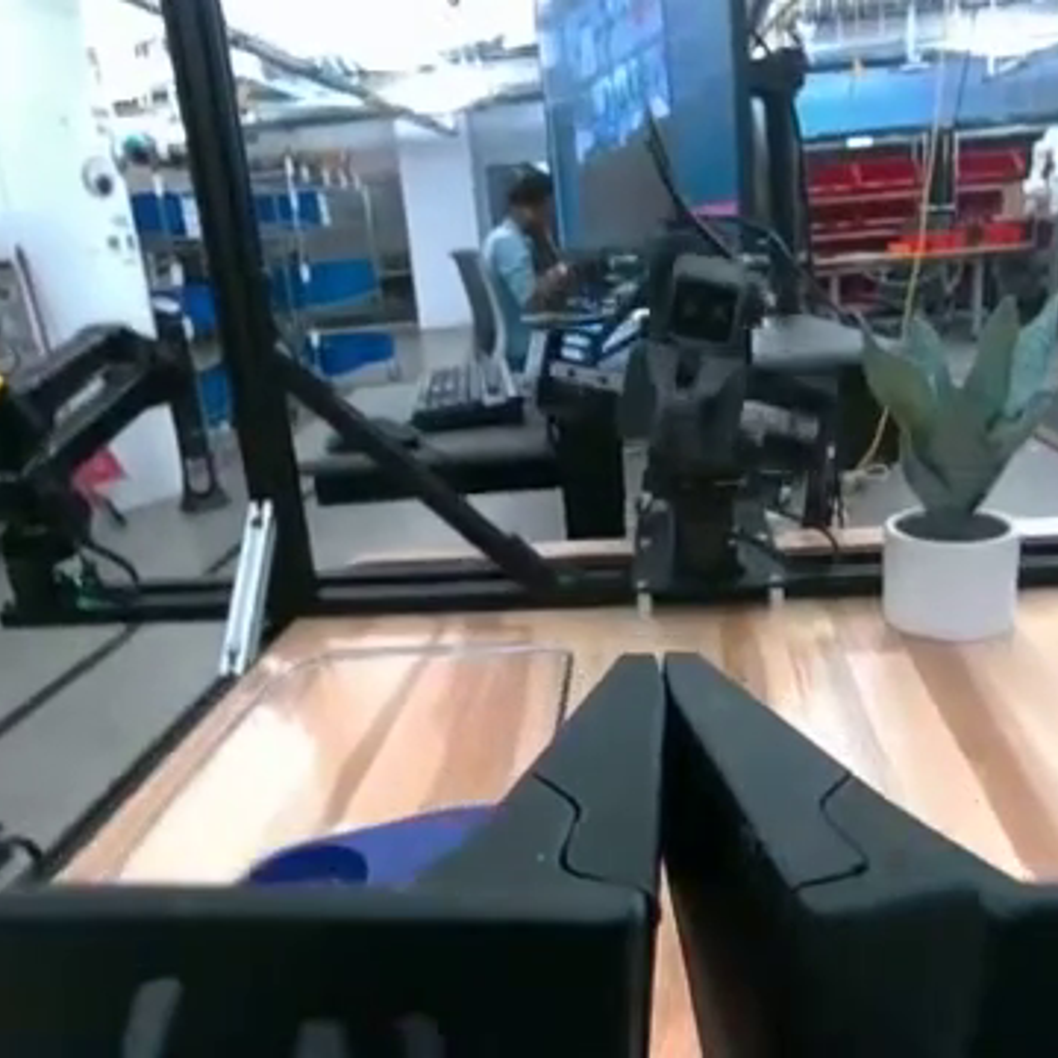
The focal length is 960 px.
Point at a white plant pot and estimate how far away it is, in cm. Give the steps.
Pixel: (950, 577)
Edge pixels: (886, 574), (1018, 574)
Size in the image = 1018 - 886 = 132 px
Real size ≈ 9.3 cm
Depth = focal length × real size / size in the image = 960 × 9.3 / 132 = 67.6 cm
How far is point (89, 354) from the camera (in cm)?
89.4
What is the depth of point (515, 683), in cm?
70.2
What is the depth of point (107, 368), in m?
0.930
